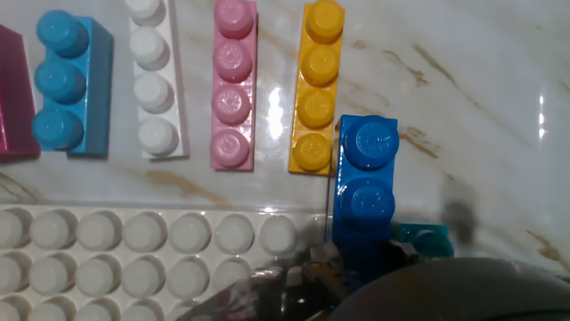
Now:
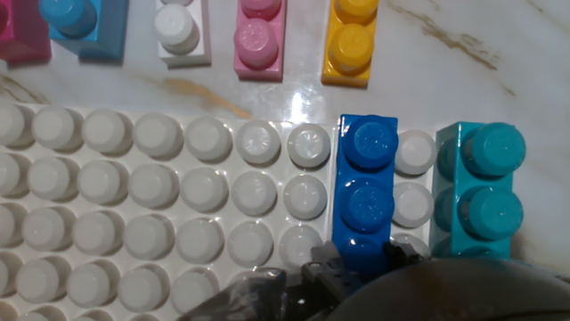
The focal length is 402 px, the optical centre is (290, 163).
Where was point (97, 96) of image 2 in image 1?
[85, 189]
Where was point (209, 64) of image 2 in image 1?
[187, 157]
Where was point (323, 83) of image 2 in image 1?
[290, 173]
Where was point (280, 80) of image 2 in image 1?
[251, 171]
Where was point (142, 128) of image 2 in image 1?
[130, 230]
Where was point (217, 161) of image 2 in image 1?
[198, 251]
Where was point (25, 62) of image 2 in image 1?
[16, 159]
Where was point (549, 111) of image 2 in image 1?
[483, 193]
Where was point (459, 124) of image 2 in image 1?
[402, 226]
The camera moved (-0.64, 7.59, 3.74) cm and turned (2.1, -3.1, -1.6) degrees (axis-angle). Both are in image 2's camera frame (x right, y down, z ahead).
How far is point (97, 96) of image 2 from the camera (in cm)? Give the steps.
In image 1: (85, 189)
Lens distortion: small
With the camera's turn undone = (85, 189) rotated by (-2.1, 3.1, 1.6) degrees = (110, 198)
Shift in y = 198 - 96 = 102 px
Pixels from centre = 198 - 163 = 35 px
Depth = (focal length * move down - pixels from centre * move ahead) / shift = (402 * 7.59 - 35 * 3.74) / 102 = (3051.18 - 130.9) / 102 = 2920.28 / 102 = 28.6 cm
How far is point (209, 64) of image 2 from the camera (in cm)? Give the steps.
In image 1: (187, 157)
Lens distortion: small
With the camera's turn undone = (187, 157) rotated by (-2.1, 3.1, 1.6) degrees = (210, 169)
Shift in y = 169 - 64 = 105 px
Pixels from centre = 169 - 163 = 6 px
Depth = (focal length * move down - pixels from centre * move ahead) / shift = (402 * 7.59 - 6 * 3.74) / 105 = (3051.18 - 22.44) / 105 = 3028.74 / 105 = 28.8 cm
